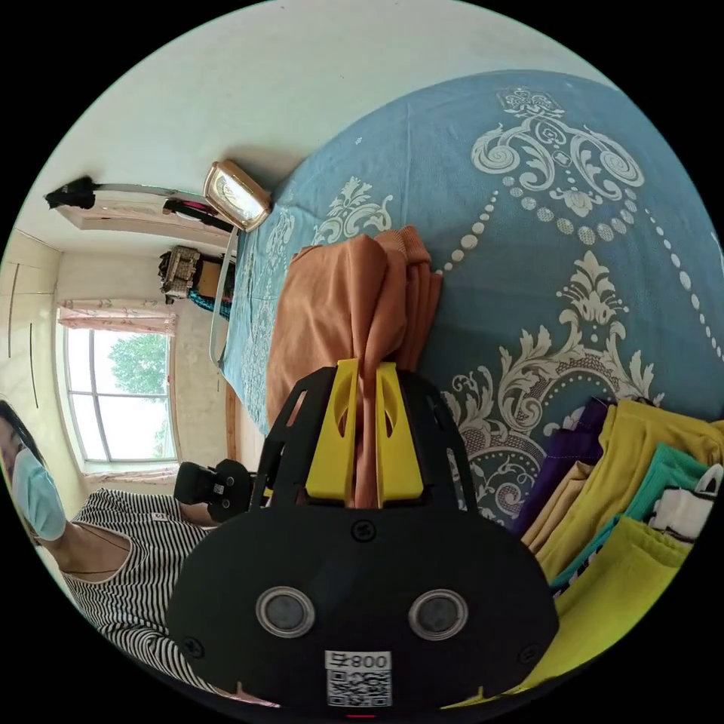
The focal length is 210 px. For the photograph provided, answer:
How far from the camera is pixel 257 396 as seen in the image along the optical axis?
2.224ft

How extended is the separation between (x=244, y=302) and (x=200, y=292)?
1806mm

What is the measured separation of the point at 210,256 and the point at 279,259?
7.592 ft

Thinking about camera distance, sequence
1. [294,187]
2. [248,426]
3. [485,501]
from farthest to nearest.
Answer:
1. [248,426]
2. [294,187]
3. [485,501]

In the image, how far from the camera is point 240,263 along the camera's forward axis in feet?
3.385

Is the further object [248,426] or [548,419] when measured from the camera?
[248,426]

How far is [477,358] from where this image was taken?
0.679ft

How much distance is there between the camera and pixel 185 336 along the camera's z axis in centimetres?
243.9

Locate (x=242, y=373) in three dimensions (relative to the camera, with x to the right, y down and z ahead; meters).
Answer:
(-0.536, 0.023, 0.837)

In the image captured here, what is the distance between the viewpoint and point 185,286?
67.51 inches

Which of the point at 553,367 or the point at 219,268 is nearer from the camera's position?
the point at 553,367

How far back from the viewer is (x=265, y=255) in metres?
0.726

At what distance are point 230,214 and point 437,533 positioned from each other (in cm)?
141.6

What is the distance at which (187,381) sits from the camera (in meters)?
2.621

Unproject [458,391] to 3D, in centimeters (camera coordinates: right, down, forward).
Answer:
(10.4, 2.6, 22.1)

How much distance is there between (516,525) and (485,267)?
10.85 inches

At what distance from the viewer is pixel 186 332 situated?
7.996ft

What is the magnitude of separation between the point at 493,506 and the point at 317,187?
778 millimetres

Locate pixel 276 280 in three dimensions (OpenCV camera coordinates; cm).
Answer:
(-28.4, -28.0, 61.2)

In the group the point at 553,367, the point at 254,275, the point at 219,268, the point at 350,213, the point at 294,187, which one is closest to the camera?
the point at 553,367

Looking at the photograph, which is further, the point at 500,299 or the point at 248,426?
the point at 248,426

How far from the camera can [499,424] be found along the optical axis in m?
0.186

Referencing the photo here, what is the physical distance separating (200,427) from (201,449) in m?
0.451
